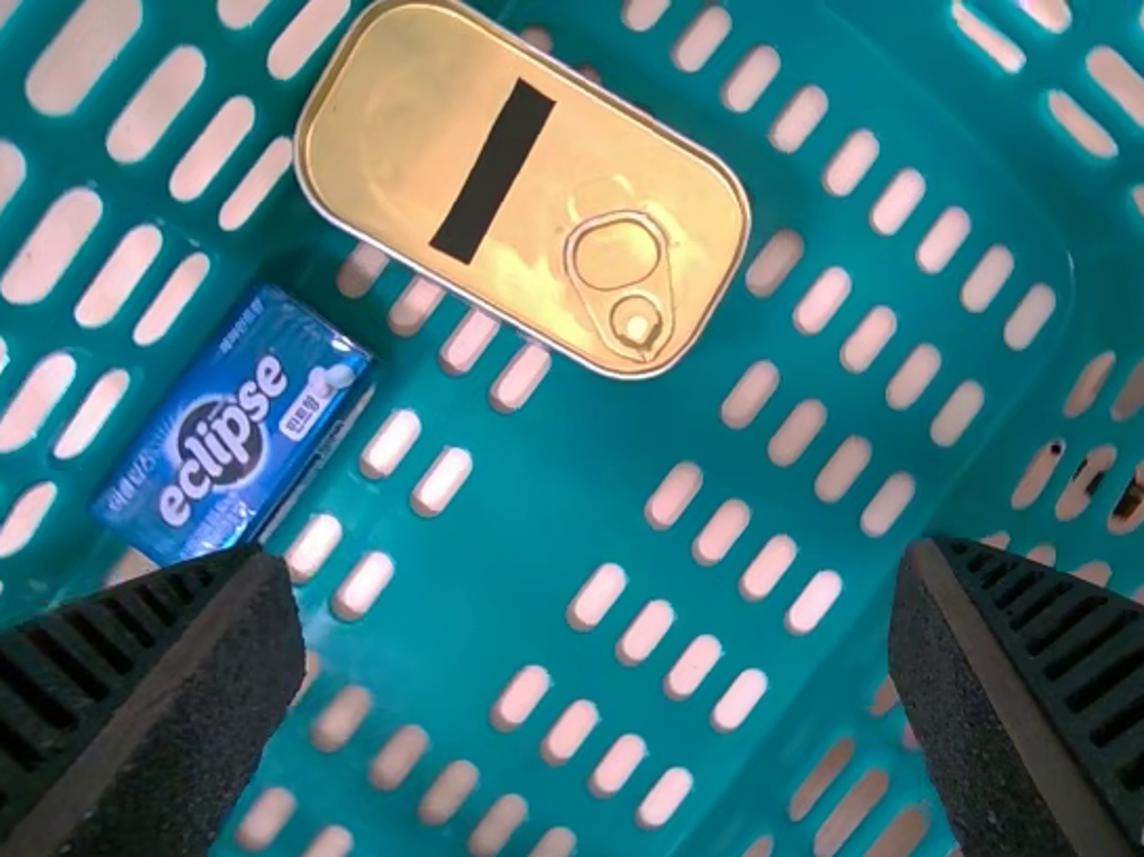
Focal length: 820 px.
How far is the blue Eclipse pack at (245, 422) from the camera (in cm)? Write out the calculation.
Actual span ≈ 7.4 cm
Opposite edges: (147, 554), (322, 321)
Span in pixels = √((322 − 147)² + (554 − 321)²) = 291 px
Depth = focal length × actual span / span in pixels = 820 × 7.4 / 291 = 20.9 cm
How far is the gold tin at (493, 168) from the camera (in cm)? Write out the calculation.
Actual span ≈ 10.1 cm
Opposite edges: (324, 72), (720, 296)
Span in pixels = √((720 − 324)² + (296 − 72)²) = 455 px
Depth = focal length × actual span / span in pixels = 820 × 10.1 / 455 = 18.2 cm
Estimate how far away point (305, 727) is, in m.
0.235
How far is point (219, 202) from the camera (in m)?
0.184
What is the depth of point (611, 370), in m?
0.188
